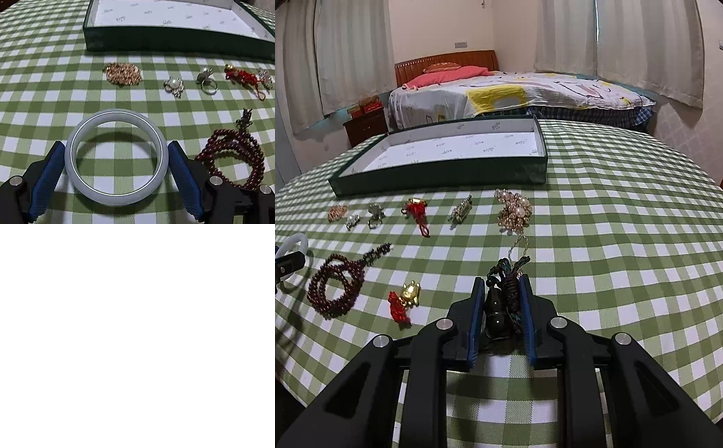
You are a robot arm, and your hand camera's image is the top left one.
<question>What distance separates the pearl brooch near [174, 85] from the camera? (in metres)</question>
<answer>0.183</answer>
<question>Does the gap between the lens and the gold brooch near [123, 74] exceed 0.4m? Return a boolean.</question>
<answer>False</answer>
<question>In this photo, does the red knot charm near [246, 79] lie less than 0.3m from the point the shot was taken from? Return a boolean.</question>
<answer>True</answer>
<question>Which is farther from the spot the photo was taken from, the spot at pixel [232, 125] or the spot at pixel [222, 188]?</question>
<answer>spot at pixel [232, 125]</answer>
